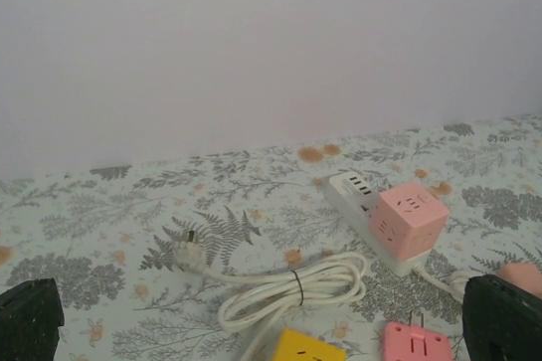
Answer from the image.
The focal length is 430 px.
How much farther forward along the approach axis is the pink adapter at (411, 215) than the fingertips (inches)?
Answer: 13 inches
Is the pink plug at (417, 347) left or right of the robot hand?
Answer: Right
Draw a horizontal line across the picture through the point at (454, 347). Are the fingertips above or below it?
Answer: Above
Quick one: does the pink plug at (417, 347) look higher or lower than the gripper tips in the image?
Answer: Lower
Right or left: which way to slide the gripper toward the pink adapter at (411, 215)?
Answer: Right
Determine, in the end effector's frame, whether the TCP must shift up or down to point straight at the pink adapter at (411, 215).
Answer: Down
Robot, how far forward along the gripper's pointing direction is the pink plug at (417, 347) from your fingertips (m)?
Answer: 0.23 metres
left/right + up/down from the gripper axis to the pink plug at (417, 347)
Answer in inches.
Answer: Right: 6 inches, then down: 12 inches
